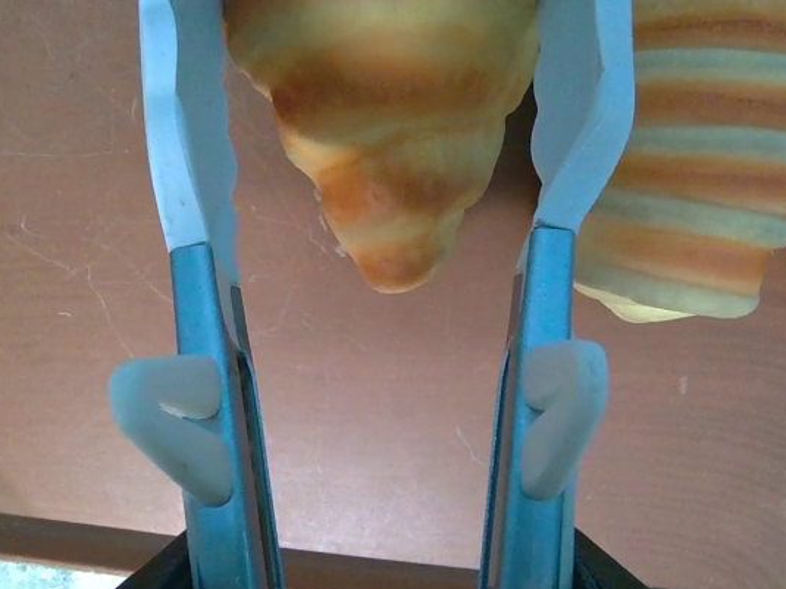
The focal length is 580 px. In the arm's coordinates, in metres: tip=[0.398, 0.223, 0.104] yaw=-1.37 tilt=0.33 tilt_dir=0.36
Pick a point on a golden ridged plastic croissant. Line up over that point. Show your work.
Golden ridged plastic croissant: pixel (385, 193)
Where the gripper would land: (395, 407)
Gap right in the picture ≈ -0.001 m
Gap up in the picture ≈ 0.062 m
Picture right, in the arm's axes = (cos(yaw), sin(yaw)) = (cos(-1.37), sin(-1.37)) = (0.199, -0.980)
Picture up, in the arm's axes = (-sin(yaw), cos(yaw)) = (0.980, 0.199)
Move = gap right × picture right + gap up × picture up = -0.001 × (0.199, -0.980) + 0.062 × (0.980, 0.199) = (0.061, 0.013) m
Target = tip + move = (0.398, 0.223) + (0.061, 0.013) = (0.459, 0.236) m
Distance to move = √(0.061² + 0.013²) = 0.062 m
Lined up before moving (within 0.02 m)? 0.062 ≥ 0.02, so no
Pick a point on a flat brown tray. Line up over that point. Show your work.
Flat brown tray: pixel (49, 221)
Where the gripper would land: (395, 407)
Gap right in the picture ≈ -0.108 m
Gap up in the picture ≈ 0.061 m
Picture right, in the arm's axes = (cos(yaw), sin(yaw)) = (cos(-1.37), sin(-1.37)) = (0.199, -0.980)
Picture up, in the arm's axes = (-sin(yaw), cos(yaw)) = (0.980, 0.199)
Move = gap right × picture right + gap up × picture up = -0.108 × (0.199, -0.980) + 0.061 × (0.980, 0.199) = (0.038, 0.118) m
Target = tip + move = (0.398, 0.223) + (0.038, 0.118) = (0.436, 0.341) m
Distance to move = √(0.038² + 0.118²) = 0.124 m
Lined up before moving (within 0.02 m)? 0.124 ≥ 0.02, so no
